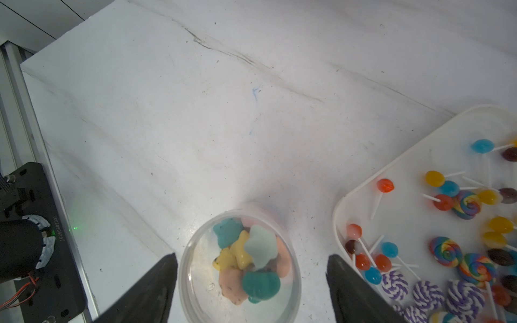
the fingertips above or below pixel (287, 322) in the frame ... above
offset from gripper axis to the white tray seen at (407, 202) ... right 16.7 cm / down 3.6 cm
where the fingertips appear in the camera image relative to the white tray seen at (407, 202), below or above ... below
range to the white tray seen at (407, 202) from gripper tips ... 19.5 cm
